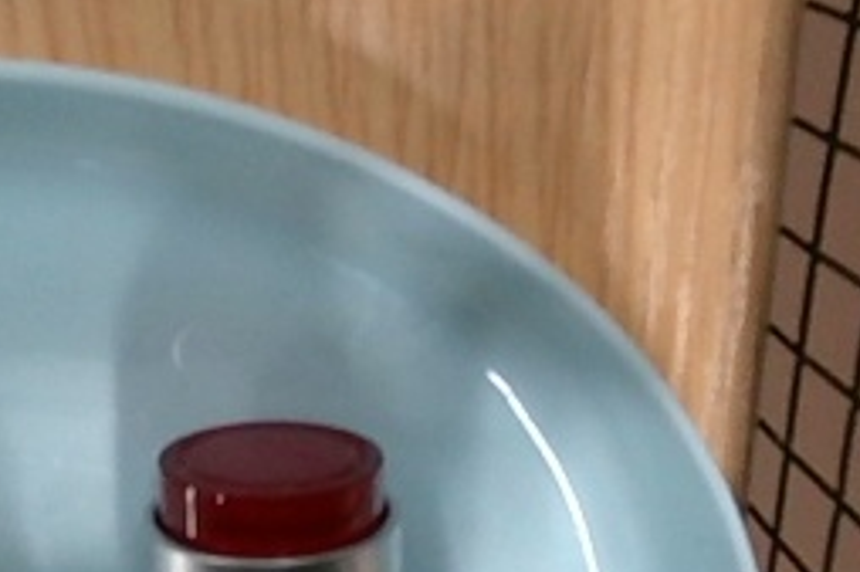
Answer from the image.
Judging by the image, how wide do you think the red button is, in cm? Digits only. 2.2
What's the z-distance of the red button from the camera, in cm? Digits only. 12.7
